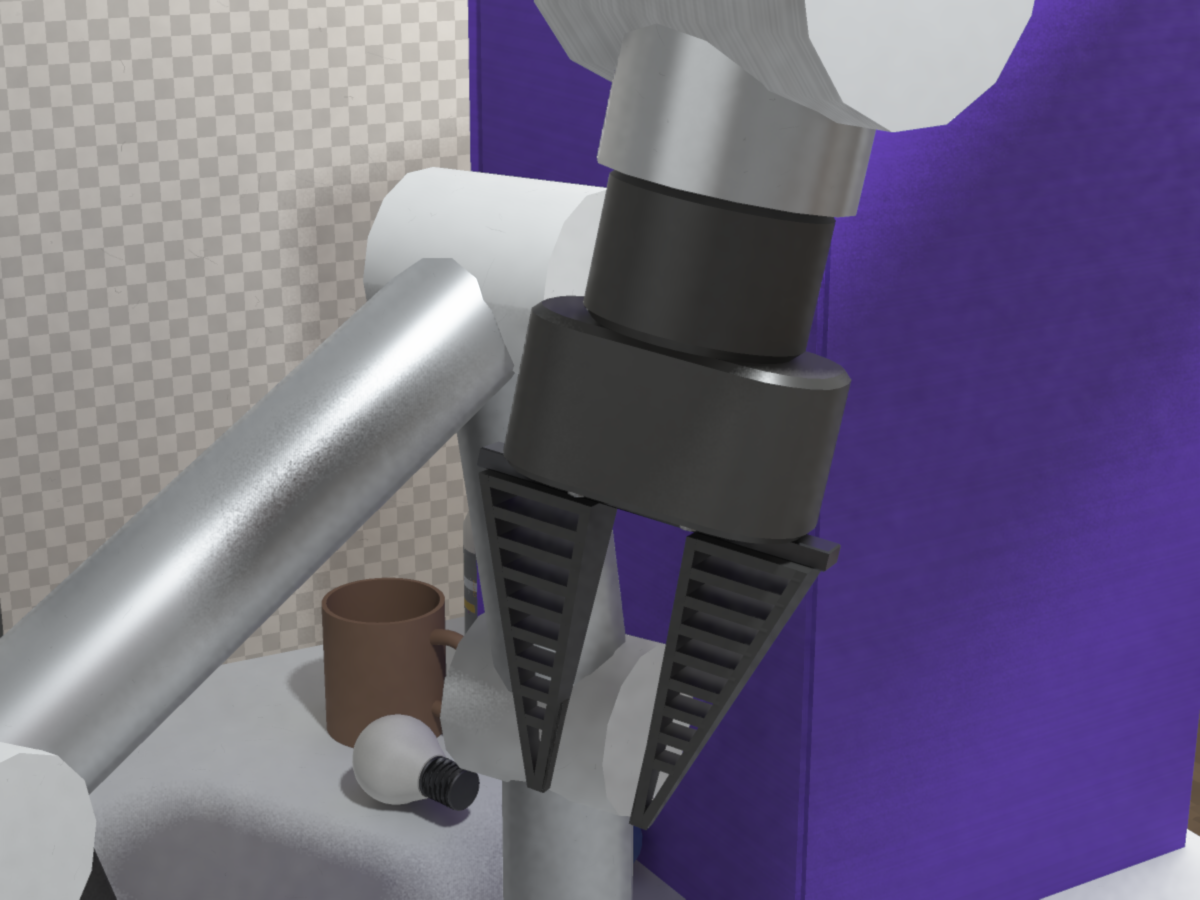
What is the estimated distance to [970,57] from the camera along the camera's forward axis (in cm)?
53.5

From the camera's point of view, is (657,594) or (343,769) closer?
(657,594)

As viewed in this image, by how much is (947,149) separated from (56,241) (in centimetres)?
82.9

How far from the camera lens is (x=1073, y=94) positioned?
3.176 feet

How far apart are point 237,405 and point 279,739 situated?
42.4 cm

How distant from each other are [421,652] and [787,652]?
34.5cm

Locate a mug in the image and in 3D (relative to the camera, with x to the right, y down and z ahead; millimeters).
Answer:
(383, 654), at (-133, 125, 1260)

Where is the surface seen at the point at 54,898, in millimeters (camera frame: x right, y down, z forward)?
(-177, 145, 666)

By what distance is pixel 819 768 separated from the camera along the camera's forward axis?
3.282 ft

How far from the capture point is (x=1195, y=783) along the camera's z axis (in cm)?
275.8

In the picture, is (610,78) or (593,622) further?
(593,622)

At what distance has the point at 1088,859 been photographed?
112.8 centimetres

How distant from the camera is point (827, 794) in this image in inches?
39.69

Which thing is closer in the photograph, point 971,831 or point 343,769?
point 971,831

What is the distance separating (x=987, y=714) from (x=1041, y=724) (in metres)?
0.042

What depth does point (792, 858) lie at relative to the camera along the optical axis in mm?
1017

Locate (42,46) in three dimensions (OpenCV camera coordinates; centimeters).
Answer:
(-40.6, -29.4, 149.7)

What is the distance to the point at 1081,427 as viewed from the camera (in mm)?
1032
